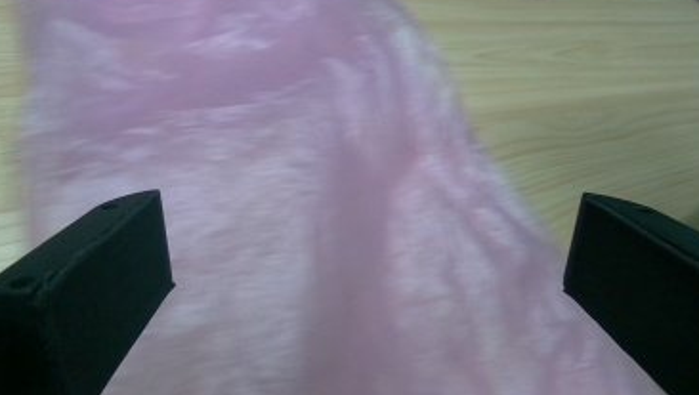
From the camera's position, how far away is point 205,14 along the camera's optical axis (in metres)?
0.240

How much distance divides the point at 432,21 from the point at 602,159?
0.147m

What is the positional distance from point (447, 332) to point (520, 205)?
0.286 feet

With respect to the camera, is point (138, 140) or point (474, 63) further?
point (474, 63)

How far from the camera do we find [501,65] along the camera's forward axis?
0.292 metres

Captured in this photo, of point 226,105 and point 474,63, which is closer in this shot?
point 226,105

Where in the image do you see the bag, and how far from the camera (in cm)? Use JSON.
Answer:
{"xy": [312, 163], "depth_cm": 19.7}

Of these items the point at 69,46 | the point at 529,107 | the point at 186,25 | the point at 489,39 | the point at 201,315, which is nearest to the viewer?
the point at 201,315

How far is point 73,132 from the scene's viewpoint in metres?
0.173

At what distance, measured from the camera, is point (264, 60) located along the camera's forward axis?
0.758ft

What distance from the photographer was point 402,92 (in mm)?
246

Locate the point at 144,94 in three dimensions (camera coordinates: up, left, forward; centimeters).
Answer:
(4.9, 9.8, 19.4)

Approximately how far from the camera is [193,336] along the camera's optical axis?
5.50 inches

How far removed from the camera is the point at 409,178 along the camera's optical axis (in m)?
0.208

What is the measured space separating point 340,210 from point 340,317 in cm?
4.9

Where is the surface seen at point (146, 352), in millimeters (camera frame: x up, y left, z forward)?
(-51, 67, 133)

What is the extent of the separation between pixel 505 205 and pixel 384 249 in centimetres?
7.5

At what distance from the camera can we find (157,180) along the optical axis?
170 mm
